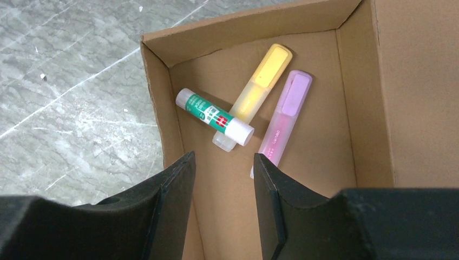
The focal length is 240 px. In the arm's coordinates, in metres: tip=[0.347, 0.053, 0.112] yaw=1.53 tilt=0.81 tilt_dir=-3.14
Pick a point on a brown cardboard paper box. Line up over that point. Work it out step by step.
Brown cardboard paper box: pixel (375, 47)
Where the gripper would land: (232, 142)
Gap right in the picture ≈ 0.117 m
Gap up in the picture ≈ 0.081 m
Picture right, in the arm's axes = (cos(yaw), sin(yaw)) = (cos(1.53), sin(1.53)) = (0.041, 0.999)
Picture up, in the arm's axes = (-sin(yaw), cos(yaw)) = (-0.999, 0.041)
Move = gap right · picture right + gap up · picture up = 0.117 · (0.041, 0.999) + 0.081 · (-0.999, 0.041) = (-0.076, 0.120) m
New position = tip + move = (0.347, 0.053) + (-0.076, 0.120) = (0.271, 0.173) m
Distance to move = √((-0.076)² + 0.120²) = 0.142 m
Already lined up (within 0.02 m)? 0.142 ≥ 0.02, so no
